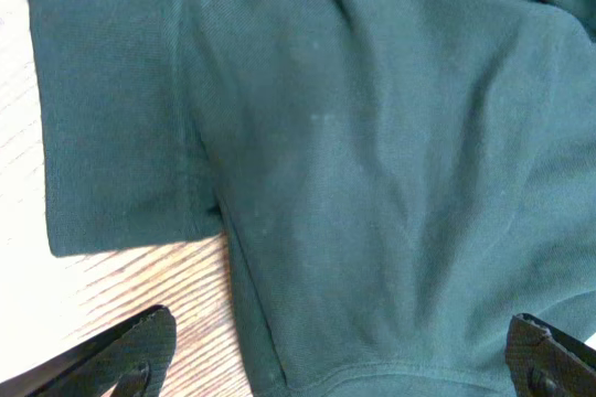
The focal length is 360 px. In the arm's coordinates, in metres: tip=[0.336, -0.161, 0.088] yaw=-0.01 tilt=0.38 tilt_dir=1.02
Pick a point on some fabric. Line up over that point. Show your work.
Fabric: at (434, 150)
Spot straight below the gripper: (304, 238)
Gap right in the image ≈ 0.072 m
Gap up in the image ≈ 0.047 m
Image right, in the arm's axes = (cos(yaw), sin(yaw)) = (cos(-0.01), sin(-0.01)) = (1.000, -0.010)
Image up, in the arm's axes = (-sin(yaw), cos(yaw)) = (0.010, 1.000)
Move = gap right * image right + gap up * image up = 0.072 * (1.000, -0.010) + 0.047 * (0.010, 1.000) = (0.072, 0.046) m
New position = tip + move = (0.336, -0.161) + (0.072, 0.046) = (0.408, -0.115) m
Length of the move = sqrt(0.072^2 + 0.046^2) = 0.085 m
Lined up before moving (within 0.02 m)? 0.085 >= 0.02, so no
